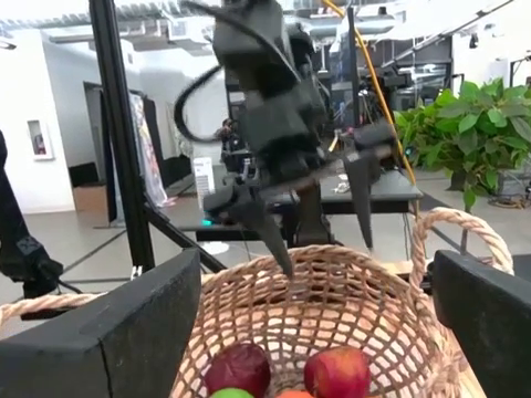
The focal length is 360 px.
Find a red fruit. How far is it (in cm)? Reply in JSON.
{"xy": [337, 370], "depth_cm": 44.1}
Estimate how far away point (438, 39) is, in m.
5.097
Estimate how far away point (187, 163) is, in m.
5.906
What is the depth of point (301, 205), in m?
0.699
